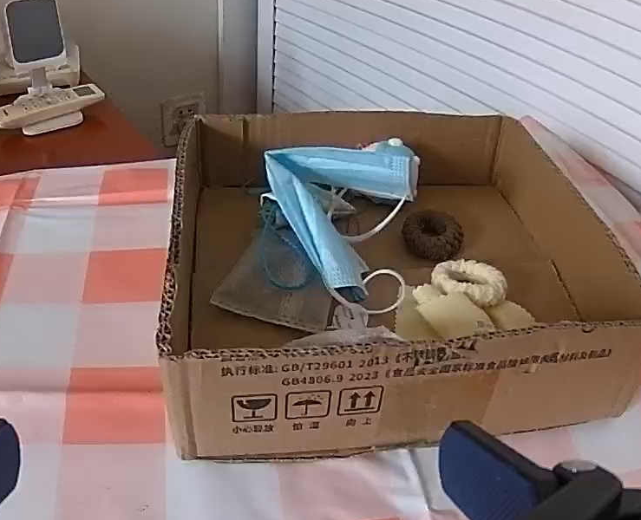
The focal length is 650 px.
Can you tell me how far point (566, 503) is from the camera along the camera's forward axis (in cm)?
8.4

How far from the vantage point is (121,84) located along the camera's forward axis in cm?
102.1

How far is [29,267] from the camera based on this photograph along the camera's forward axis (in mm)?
413

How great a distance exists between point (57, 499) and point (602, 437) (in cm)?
29.2

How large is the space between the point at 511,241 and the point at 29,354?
0.333 m

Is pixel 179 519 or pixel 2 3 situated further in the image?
pixel 2 3

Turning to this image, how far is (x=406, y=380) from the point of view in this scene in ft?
0.935

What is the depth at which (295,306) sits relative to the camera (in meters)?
0.363

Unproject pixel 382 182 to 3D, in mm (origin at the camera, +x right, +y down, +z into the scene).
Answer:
(37, -45, 373)

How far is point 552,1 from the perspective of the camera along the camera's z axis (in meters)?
0.589

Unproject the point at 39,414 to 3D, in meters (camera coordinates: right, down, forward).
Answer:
(-0.149, 0.084, 0.317)

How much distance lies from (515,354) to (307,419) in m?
0.100

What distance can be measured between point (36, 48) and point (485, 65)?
517 millimetres

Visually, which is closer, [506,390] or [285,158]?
[506,390]

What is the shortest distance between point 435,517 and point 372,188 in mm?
190

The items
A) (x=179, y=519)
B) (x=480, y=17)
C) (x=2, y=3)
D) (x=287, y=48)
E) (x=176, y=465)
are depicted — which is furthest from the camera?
(x=287, y=48)

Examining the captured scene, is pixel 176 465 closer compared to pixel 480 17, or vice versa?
pixel 176 465

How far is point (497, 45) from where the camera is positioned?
0.674m

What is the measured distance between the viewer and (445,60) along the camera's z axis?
750 millimetres

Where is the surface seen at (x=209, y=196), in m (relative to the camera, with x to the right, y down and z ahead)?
(-0.082, -0.048, 0.477)

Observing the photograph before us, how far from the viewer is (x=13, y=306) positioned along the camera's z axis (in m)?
0.380

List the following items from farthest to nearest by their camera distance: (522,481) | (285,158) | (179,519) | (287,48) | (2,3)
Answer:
(287,48) > (2,3) > (285,158) > (179,519) > (522,481)

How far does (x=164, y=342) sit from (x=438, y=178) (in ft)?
1.022
